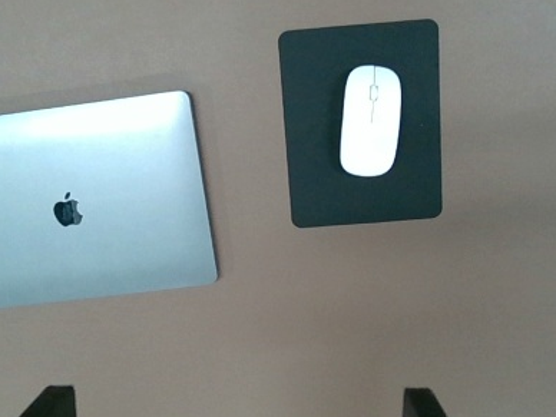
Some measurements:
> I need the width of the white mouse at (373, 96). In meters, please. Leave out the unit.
0.057
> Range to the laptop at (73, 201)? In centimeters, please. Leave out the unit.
60.3
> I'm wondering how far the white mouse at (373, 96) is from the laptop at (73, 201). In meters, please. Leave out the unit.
0.337
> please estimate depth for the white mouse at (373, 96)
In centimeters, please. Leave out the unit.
55.8
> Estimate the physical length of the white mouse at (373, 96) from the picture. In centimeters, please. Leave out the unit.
11.1
